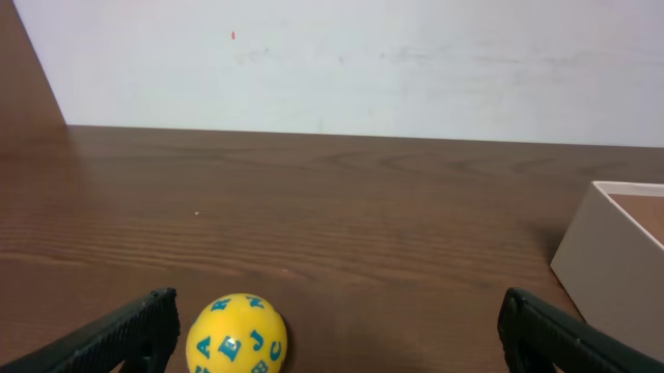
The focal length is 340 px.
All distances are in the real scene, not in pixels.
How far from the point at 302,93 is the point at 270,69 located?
65mm

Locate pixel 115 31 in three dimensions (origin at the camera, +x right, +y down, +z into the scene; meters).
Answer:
(-0.359, -0.255, 0.547)

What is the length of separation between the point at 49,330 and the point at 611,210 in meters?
0.459

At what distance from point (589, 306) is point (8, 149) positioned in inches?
31.93

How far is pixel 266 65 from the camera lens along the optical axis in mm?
559

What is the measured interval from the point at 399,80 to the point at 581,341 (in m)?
0.535

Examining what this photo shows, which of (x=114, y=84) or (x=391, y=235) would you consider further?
(x=114, y=84)

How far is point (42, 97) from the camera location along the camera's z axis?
1.950 feet

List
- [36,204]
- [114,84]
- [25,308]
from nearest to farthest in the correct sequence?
1. [25,308]
2. [36,204]
3. [114,84]

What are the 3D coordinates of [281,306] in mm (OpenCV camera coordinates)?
(-46, 105, 295)

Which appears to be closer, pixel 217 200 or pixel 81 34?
pixel 217 200

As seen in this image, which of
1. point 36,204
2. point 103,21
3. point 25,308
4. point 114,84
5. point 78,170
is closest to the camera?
point 25,308

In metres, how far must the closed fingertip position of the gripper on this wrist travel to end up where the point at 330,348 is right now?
0.191

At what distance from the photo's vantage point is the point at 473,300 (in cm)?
30.4

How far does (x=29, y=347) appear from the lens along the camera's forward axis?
25.8 cm

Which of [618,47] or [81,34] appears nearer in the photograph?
[618,47]

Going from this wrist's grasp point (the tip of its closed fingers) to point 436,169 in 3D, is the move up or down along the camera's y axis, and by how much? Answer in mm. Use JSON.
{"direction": "up", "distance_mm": 61}

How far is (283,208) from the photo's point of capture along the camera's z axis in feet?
1.375

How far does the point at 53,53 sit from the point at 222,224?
482 mm

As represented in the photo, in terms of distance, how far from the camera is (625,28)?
49.6cm

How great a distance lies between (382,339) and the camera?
270 mm

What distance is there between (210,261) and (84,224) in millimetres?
174

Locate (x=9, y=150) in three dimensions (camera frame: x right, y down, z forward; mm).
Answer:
(-531, -60, 546)

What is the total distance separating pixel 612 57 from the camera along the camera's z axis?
0.517 metres

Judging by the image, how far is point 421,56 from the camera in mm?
533

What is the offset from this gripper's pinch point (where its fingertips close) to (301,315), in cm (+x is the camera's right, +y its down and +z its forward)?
(-2.7, 7.6, 19.2)

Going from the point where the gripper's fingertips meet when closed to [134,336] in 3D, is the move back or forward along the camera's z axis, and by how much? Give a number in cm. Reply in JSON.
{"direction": "back", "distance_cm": 2.0}
